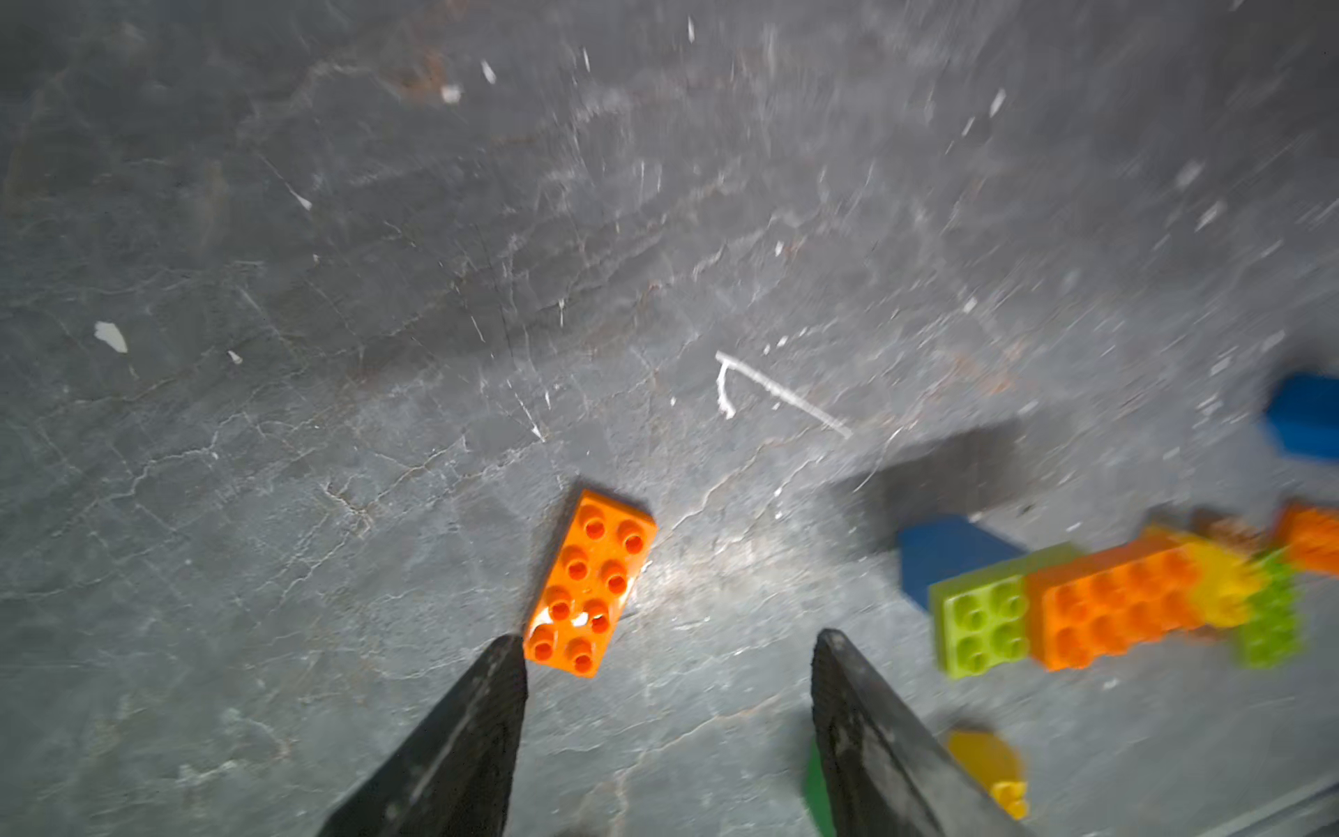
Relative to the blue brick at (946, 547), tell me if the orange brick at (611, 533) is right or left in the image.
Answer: left
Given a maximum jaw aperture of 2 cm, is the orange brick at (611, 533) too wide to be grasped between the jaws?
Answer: yes
